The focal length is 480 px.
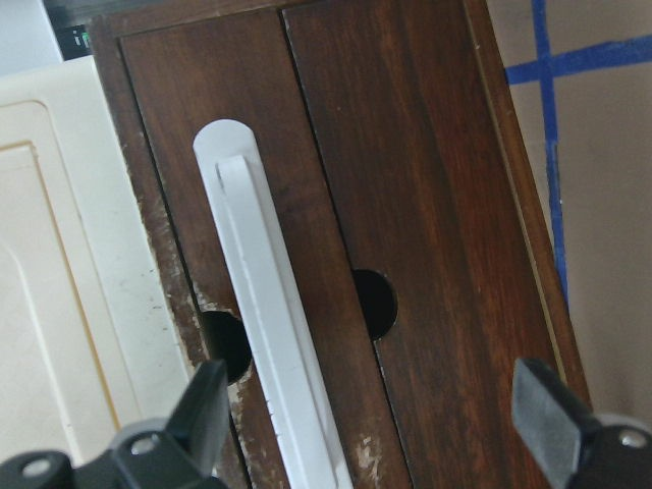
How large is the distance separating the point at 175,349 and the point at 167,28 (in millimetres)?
154

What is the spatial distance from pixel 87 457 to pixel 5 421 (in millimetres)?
42

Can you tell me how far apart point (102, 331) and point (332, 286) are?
11.3 centimetres

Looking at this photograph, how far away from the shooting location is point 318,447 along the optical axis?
0.21 metres

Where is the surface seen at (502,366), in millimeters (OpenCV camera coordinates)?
(92, 67, 260)

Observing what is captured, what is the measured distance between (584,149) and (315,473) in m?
0.20

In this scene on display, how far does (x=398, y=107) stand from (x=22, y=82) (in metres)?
0.18

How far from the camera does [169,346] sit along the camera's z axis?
0.23m

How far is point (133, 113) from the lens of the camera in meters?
0.22

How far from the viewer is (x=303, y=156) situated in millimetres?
237

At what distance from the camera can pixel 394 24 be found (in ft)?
0.81

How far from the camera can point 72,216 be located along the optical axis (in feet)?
0.74

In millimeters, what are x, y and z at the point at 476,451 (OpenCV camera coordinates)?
(77, 113, 258)

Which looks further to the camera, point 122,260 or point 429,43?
point 429,43

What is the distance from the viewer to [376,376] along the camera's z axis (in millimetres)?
246

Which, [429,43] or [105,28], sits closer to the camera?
[105,28]

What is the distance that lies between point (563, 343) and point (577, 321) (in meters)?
0.01

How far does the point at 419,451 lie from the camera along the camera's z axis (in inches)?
9.89

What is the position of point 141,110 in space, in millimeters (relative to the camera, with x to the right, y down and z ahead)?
(-90, -62, 223)

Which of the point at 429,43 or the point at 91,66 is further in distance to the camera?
the point at 429,43

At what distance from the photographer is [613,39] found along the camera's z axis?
0.20 metres
